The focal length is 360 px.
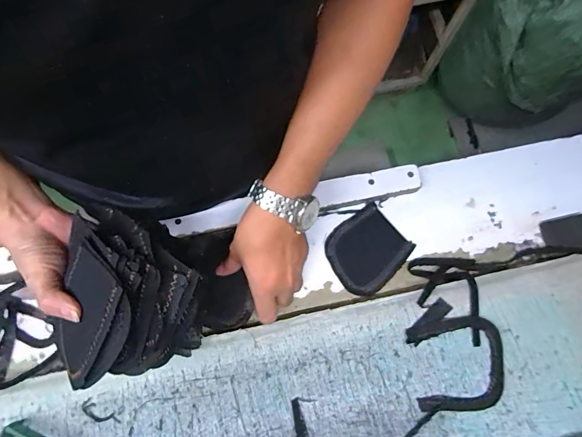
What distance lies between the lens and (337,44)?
12.43 inches

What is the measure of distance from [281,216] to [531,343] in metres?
0.335

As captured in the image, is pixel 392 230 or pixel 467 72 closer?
pixel 392 230

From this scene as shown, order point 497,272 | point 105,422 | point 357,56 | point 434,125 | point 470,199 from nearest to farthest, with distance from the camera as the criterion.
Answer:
point 357,56 < point 105,422 < point 497,272 < point 470,199 < point 434,125

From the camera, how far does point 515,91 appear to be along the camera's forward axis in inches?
44.67

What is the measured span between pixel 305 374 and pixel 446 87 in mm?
1457

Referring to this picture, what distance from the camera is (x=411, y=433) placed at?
392 millimetres

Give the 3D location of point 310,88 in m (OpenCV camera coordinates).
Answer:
(0.018, -0.122, 0.334)

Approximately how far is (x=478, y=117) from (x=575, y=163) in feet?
4.155

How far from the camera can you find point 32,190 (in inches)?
14.46

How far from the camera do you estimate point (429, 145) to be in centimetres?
170.0

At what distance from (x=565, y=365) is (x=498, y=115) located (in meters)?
1.393

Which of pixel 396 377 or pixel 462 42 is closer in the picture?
pixel 396 377

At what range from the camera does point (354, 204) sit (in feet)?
1.591

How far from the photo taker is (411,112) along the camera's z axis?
5.691 ft

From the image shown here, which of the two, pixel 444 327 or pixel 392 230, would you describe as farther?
pixel 392 230

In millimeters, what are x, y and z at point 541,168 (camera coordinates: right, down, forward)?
(365, -73, 519)

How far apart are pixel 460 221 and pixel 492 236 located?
1.81 inches

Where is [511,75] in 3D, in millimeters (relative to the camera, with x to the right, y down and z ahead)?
(691, -449, 1117)

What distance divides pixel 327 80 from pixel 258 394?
0.338m

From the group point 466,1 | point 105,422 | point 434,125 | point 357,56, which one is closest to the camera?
point 357,56

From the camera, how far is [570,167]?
0.514 m

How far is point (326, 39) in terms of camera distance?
1.045ft
